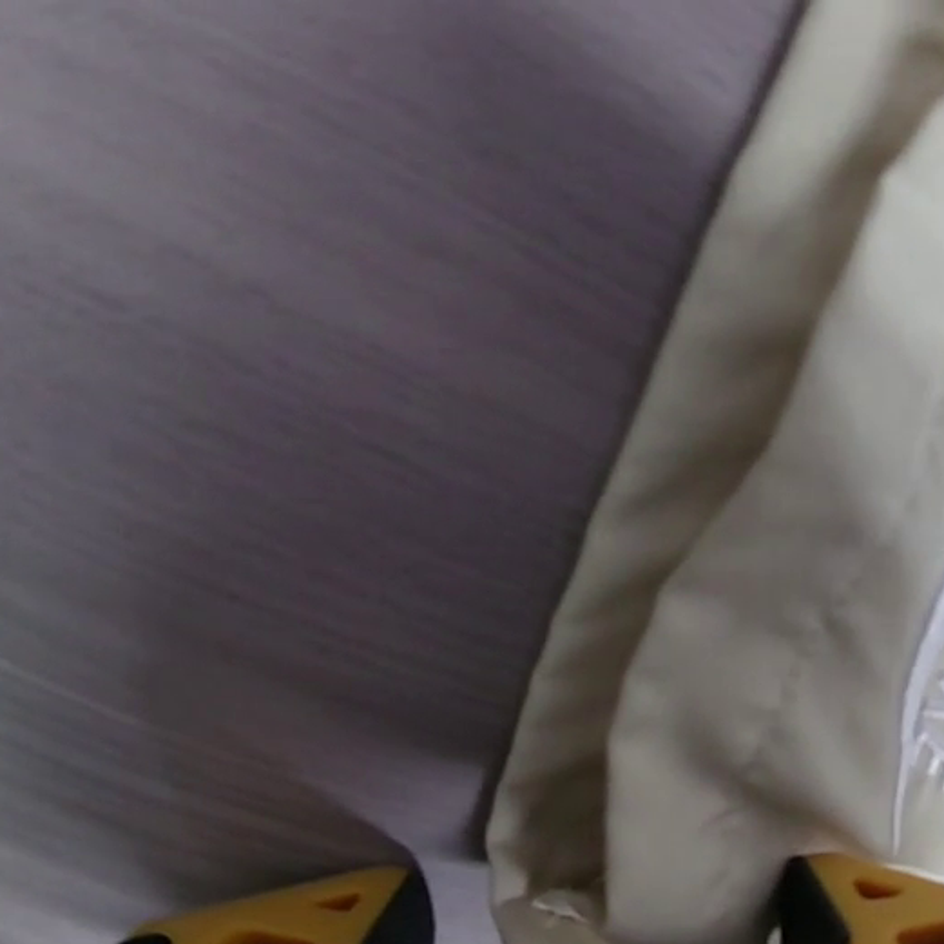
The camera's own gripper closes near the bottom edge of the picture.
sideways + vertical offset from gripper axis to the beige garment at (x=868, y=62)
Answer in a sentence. The planar move that aligns the end effector with the beige garment at (x=868, y=62) is 2.6 centimeters right and 9.8 centimeters up.
